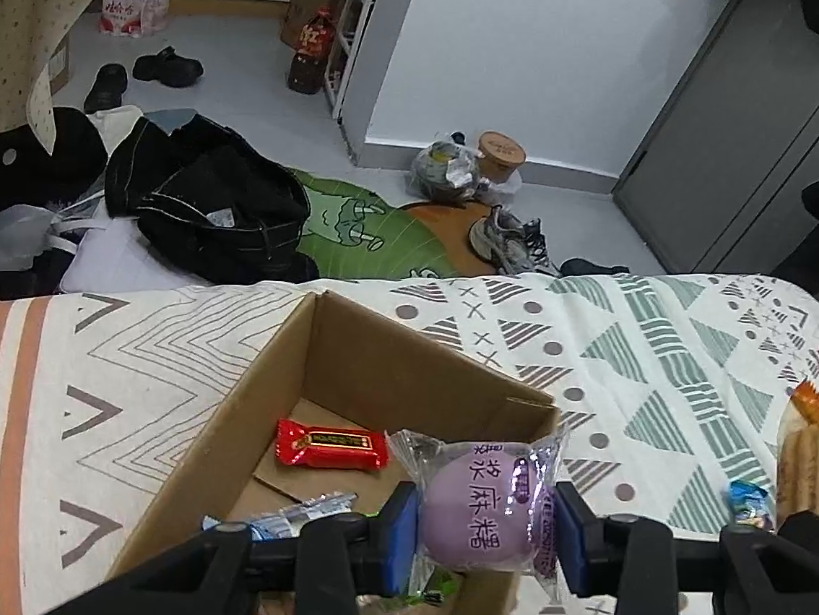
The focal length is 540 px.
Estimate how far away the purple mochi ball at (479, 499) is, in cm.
14.0
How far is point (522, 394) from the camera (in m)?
0.29
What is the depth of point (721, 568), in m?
0.09
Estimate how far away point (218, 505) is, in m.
0.25
